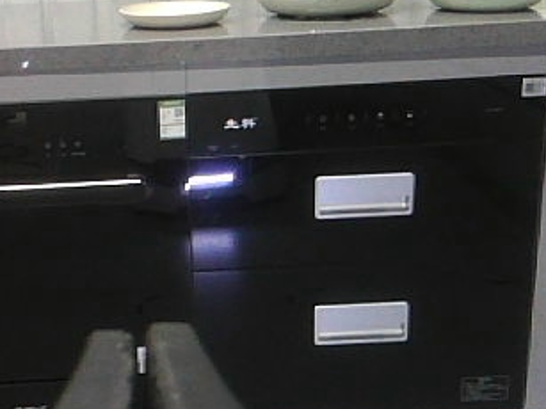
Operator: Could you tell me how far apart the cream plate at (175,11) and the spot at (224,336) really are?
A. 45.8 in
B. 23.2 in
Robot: B
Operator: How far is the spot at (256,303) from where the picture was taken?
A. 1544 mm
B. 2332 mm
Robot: A
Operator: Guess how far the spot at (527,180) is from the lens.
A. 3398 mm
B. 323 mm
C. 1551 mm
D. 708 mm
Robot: C
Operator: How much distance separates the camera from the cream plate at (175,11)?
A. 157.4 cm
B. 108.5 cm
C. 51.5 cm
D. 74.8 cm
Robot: A
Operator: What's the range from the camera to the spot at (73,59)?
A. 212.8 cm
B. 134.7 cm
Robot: B
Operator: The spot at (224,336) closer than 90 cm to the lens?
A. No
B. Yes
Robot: A
